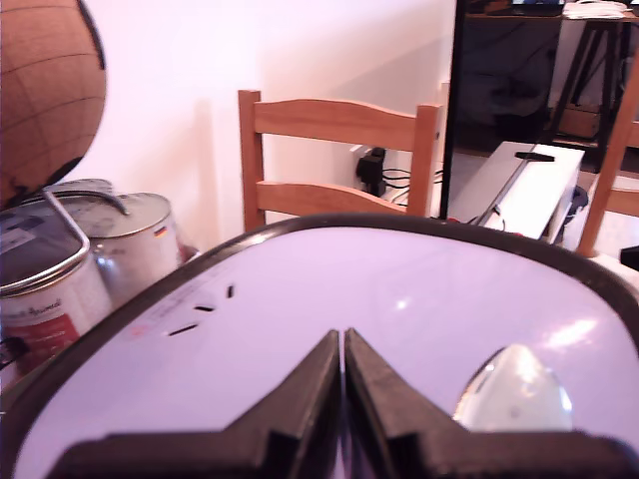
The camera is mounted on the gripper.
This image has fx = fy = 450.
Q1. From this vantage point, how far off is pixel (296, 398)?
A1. The z-distance from the camera to pixel (296, 398) is 3.6 in.

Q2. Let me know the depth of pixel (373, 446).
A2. Pixel (373, 446) has a depth from the camera of 3.4 in.

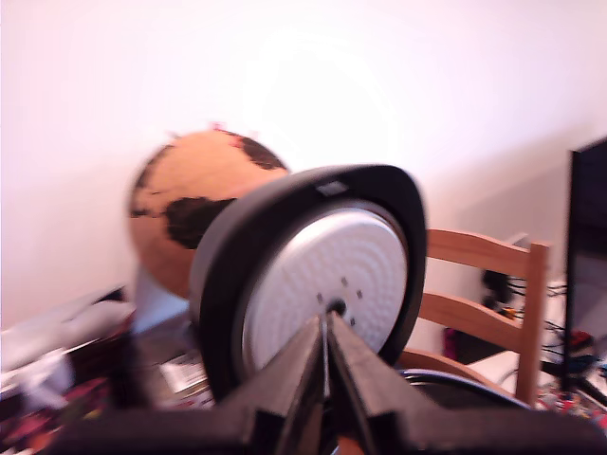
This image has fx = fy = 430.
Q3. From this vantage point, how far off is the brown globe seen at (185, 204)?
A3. The z-distance from the camera to the brown globe seen at (185, 204) is 19.8 in.

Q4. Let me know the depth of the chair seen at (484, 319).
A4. The chair seen at (484, 319) has a depth from the camera of 27.7 in.

